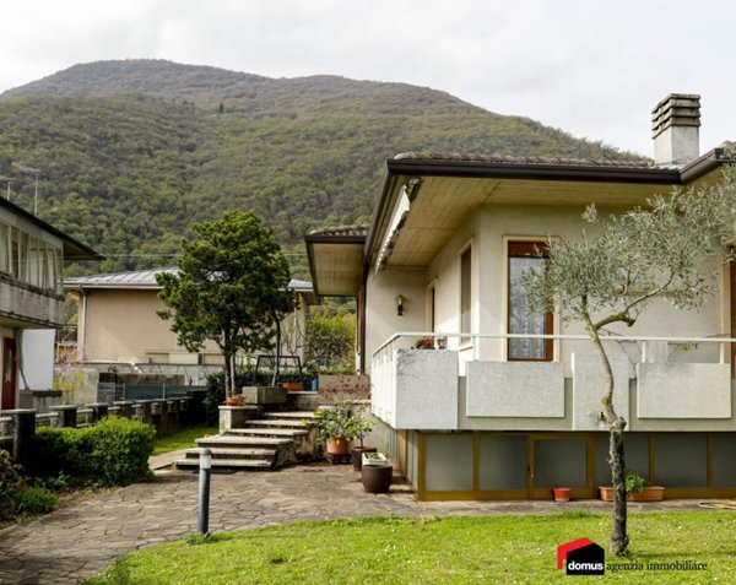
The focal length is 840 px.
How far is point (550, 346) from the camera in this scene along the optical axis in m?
12.3

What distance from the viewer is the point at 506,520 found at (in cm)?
1004

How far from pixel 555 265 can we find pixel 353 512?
4.12 m

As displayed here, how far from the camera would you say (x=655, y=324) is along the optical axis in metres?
12.6

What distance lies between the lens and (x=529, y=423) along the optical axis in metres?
11.2

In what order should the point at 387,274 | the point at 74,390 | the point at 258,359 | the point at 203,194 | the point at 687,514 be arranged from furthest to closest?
1. the point at 203,194
2. the point at 74,390
3. the point at 258,359
4. the point at 387,274
5. the point at 687,514

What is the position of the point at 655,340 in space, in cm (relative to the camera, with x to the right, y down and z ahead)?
(394, 66, 1155)

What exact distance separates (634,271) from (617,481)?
8.32 feet

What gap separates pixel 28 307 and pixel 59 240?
3.48m

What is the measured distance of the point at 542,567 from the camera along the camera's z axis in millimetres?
7508

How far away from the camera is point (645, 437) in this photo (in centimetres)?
1208

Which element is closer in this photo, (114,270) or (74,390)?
(74,390)

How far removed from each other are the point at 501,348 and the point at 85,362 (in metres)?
25.4

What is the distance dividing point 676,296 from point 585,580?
4506mm

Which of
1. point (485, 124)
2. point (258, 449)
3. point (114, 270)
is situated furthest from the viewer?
point (485, 124)

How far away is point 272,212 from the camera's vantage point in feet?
184

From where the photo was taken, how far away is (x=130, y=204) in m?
53.9

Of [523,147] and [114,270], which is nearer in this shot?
[114,270]

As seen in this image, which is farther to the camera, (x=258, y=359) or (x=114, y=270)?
(x=114, y=270)

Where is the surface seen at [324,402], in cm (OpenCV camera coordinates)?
(-97, 245, 1870)

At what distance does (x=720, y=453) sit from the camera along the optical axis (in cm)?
1219

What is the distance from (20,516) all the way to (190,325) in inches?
491

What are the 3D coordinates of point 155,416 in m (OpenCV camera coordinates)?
(-5.58, 3.25, 22.11)
